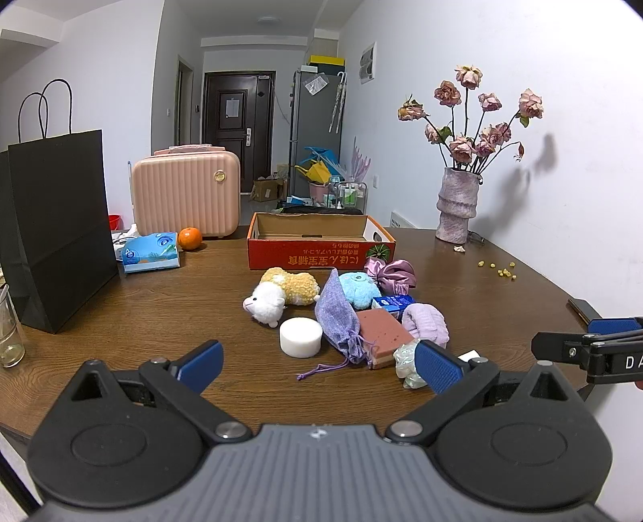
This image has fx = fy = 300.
Is it left or right that the lilac towel roll needs to move in order to be horizontally centred in the image?
left
In comparison with the white-and-tan plush sheep, is the lilac towel roll positioned left or right in the photo?
right
Imagine someone sliding the white-and-tan plush sheep over to the pink sponge block at 384,335. Right or left, in the image?
right
As the camera sees it, how much left or right, up or down, and forward or back does the blue plush at 358,289 need to travel to get to the pink sponge block at 384,335? Give it in mm. Count right and down and forward as positive.
[+23, +58, -123]
What displacement of the blue plush at 358,289, in camera-frame left/right, up/down and forward/back, would make it coincide with the purple drawstring pouch at 338,317? Give it in mm. Positive means right and down and forward.
[-43, +32, -119]
If the robot picked up the white round sponge and set it down at the open red cardboard box at 322,251, would the object move farther from the camera or closer to the camera?
farther
